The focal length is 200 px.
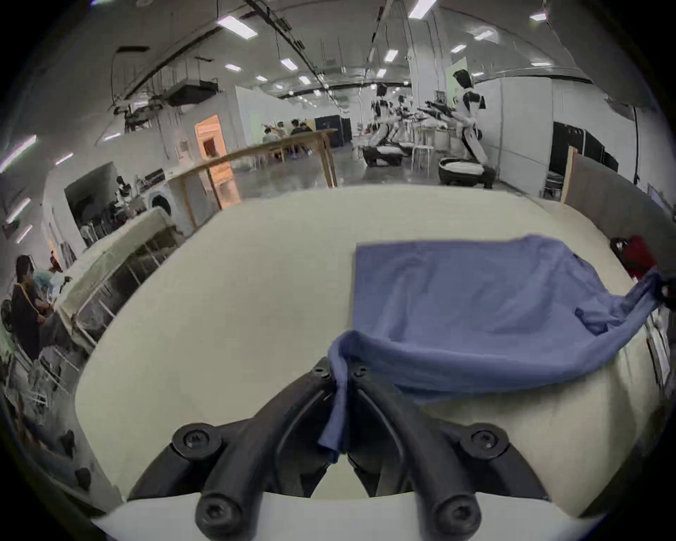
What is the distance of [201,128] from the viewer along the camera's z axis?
4.724m

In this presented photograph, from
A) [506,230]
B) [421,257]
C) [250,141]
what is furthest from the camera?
[250,141]

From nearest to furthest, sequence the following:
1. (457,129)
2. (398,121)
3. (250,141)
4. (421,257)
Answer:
(421,257)
(457,129)
(398,121)
(250,141)

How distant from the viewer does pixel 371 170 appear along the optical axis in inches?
124.39

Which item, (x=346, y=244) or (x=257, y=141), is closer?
(x=346, y=244)

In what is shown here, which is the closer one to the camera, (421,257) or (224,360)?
(224,360)

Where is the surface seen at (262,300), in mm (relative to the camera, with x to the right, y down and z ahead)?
(-140, 54, 349)

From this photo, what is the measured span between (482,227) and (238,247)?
708 millimetres

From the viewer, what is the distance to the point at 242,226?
2.174 ft

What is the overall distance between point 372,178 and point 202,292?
2878 millimetres

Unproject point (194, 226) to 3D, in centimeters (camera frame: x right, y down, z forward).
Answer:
(-164.6, -51.0, 188.7)

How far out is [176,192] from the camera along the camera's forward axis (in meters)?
1.590

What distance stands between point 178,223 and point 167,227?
0.707m

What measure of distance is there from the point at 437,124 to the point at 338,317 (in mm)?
3892

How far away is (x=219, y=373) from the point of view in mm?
234

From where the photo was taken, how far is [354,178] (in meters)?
2.884

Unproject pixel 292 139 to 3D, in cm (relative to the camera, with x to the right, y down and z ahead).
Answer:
(-35.8, -102.8, 132.2)

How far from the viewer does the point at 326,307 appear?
0.318 m

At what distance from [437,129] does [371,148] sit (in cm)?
122.8

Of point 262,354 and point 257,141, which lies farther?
point 257,141

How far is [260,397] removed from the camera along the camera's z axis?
0.678ft

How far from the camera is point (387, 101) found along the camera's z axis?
2.458 m

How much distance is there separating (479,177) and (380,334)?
8.109 ft
